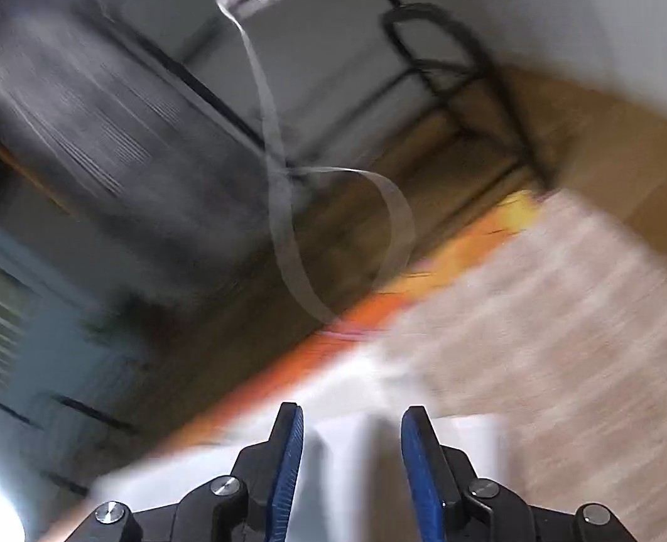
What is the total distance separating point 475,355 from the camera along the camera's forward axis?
0.19 meters

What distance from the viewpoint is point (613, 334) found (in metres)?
0.14

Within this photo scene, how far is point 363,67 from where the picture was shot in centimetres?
109.9

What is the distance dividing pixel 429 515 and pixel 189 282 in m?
0.45

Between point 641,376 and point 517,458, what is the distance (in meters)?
0.07

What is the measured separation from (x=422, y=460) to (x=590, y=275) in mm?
144

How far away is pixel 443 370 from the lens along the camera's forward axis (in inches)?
7.74

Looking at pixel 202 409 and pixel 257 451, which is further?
pixel 202 409

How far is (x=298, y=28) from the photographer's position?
99.3 cm

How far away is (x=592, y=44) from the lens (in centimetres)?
61.3

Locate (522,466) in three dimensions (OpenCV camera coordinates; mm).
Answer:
(81, 82, 136)

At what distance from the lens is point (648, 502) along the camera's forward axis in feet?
0.29

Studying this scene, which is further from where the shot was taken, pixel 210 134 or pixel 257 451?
pixel 210 134

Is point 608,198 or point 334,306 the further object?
point 334,306

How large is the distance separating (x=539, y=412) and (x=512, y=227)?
0.409 ft

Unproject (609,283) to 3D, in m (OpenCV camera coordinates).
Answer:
(0.136, 0.003, 0.157)

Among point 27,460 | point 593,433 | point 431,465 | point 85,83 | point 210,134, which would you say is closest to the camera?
point 431,465

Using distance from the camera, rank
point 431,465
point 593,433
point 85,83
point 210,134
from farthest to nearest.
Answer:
point 210,134, point 85,83, point 593,433, point 431,465

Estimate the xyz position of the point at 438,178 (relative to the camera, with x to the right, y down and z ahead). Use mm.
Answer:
(227, -205, 815)

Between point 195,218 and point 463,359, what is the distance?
371 mm

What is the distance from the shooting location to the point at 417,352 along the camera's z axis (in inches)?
8.45

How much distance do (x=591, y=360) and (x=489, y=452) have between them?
0.06 meters

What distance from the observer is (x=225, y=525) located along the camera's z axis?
0.06m
